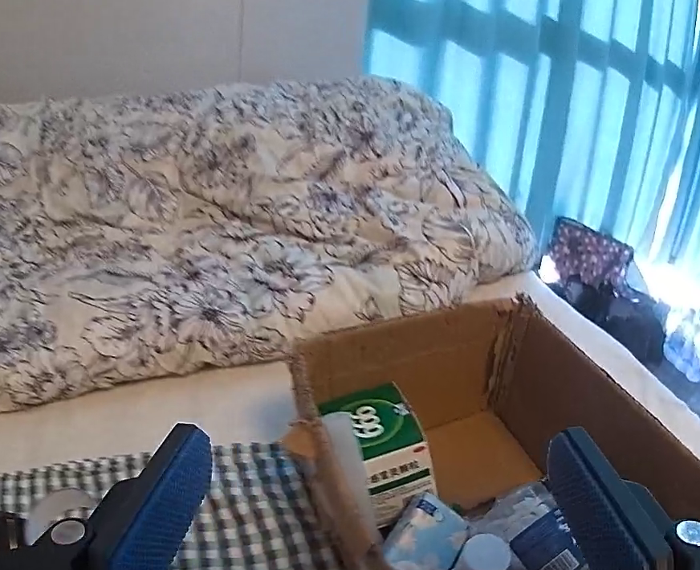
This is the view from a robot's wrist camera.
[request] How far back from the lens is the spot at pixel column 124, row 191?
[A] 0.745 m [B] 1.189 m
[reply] [A]
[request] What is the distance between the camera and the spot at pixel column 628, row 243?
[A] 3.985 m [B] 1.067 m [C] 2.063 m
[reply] [C]
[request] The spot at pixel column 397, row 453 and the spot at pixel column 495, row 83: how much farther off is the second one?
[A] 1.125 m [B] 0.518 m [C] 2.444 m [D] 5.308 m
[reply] [A]
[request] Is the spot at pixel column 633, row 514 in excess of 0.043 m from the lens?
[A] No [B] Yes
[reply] [B]
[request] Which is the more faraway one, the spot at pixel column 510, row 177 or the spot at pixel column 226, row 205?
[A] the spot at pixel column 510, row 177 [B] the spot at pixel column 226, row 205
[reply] [A]
